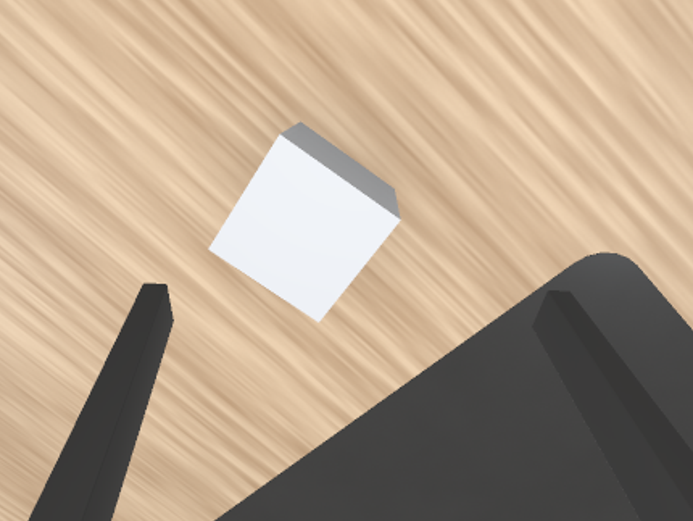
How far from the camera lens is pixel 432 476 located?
0.214 m

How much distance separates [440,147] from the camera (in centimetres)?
16.4

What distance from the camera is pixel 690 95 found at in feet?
0.511

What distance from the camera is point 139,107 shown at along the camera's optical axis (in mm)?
163

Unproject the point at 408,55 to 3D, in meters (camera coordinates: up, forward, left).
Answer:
(0.065, 0.155, -0.019)

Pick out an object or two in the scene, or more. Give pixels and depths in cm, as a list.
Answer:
- cube (308,221): 13.3 cm

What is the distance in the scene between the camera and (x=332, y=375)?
0.650 feet

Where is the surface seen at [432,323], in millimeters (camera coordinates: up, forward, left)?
(-25, 187, -33)

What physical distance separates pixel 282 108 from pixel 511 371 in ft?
0.435

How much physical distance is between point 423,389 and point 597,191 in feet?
0.319

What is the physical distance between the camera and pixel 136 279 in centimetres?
18.7

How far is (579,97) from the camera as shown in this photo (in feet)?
0.516

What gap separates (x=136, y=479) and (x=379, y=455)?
0.123 metres

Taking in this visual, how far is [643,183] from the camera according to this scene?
0.165 meters
